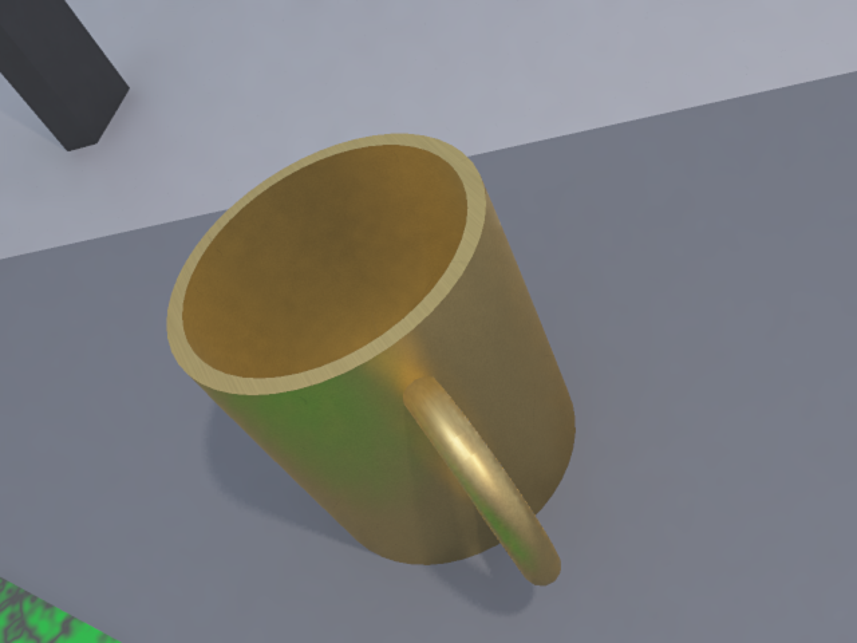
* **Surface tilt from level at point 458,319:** 89 deg
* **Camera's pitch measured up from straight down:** 48 deg
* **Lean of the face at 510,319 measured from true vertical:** 2 deg
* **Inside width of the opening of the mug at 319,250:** 8 cm
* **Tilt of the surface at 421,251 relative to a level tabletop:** 88 deg
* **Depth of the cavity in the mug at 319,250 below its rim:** 9 cm
